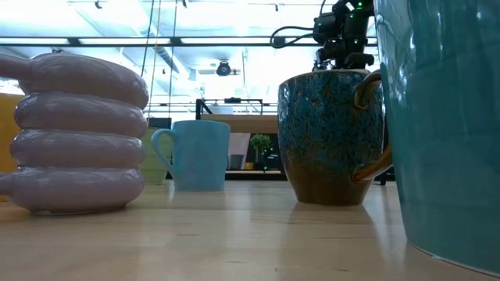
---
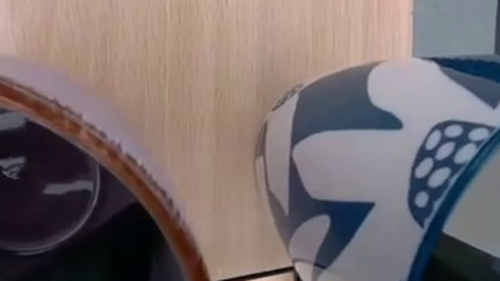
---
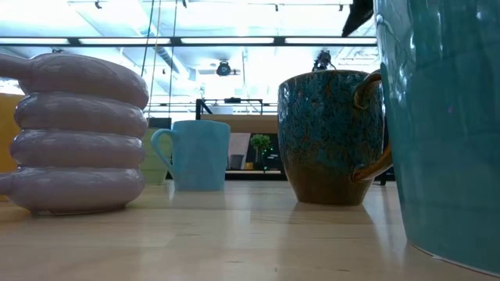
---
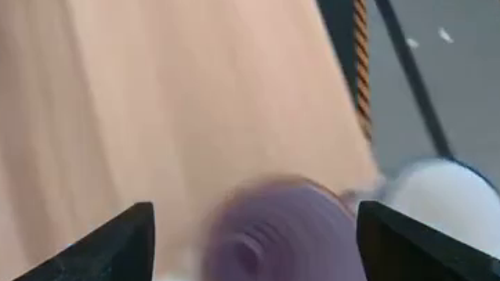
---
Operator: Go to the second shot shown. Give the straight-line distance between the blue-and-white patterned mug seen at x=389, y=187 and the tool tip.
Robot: 3.6 centimeters
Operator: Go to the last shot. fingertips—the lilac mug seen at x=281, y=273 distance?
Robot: 16.1 centimeters
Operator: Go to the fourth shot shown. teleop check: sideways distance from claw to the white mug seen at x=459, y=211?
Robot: right by 11.4 centimeters
